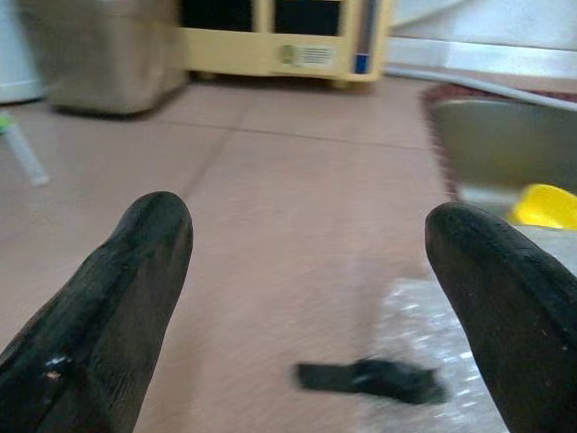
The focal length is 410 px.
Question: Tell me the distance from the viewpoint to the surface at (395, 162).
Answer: 330 millimeters.

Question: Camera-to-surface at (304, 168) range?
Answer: 313 millimeters.

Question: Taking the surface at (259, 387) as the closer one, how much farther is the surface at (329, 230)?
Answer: 84 millimeters.

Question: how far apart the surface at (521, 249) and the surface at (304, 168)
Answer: 244 millimeters.

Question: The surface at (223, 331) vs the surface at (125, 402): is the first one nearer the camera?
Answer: No.

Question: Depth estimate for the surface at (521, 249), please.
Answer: 75 millimeters.

